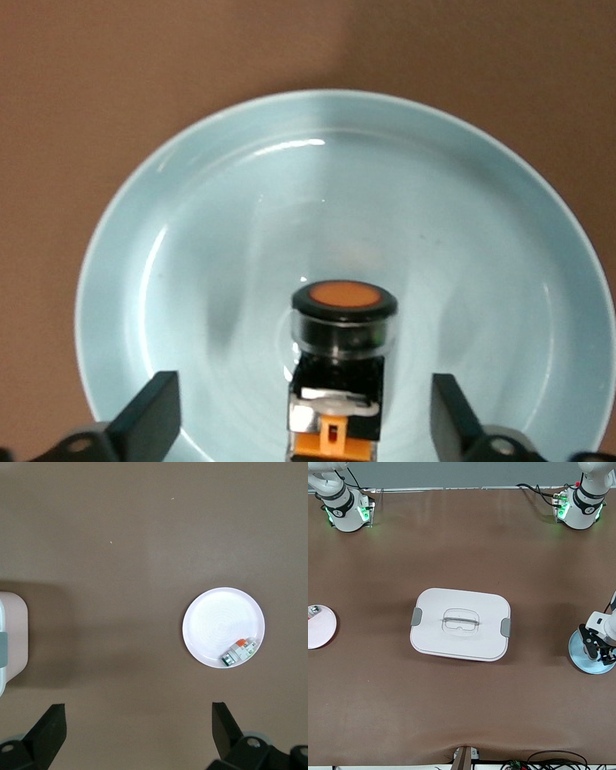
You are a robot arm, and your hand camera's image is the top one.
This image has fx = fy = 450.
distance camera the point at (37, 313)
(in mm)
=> 191 mm, roughly.
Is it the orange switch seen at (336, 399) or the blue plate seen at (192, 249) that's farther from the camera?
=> The blue plate is further away.
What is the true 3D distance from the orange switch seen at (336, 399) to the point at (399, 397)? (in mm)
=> It's about 41 mm.
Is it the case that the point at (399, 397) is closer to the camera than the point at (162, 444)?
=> No
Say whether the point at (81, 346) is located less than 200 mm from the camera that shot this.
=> Yes
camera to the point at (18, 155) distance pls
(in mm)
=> Its depth is about 176 mm.
